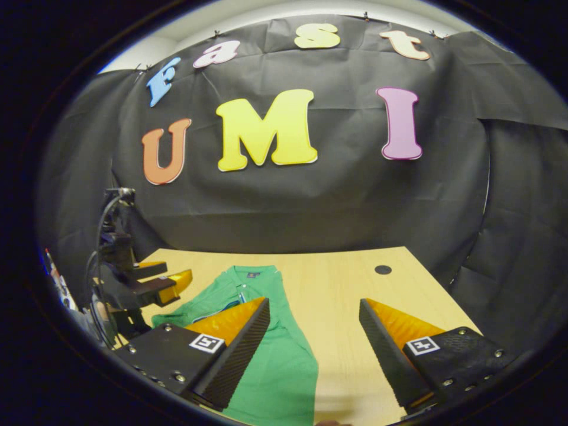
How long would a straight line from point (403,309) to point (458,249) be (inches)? Taking depth into account, point (403,309) and point (458,249) are 20.3 in apart.
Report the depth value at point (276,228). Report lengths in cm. The depth of point (276,228) is 66.6 cm.
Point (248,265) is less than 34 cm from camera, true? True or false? false
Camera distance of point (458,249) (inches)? In camera coordinates, point (458,249) has a depth of 21.0 in.
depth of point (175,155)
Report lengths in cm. In camera coordinates, point (175,155) has a depth of 67.5 cm.
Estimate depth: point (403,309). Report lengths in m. In camera coordinates, point (403,309) has a depth of 0.318 m.
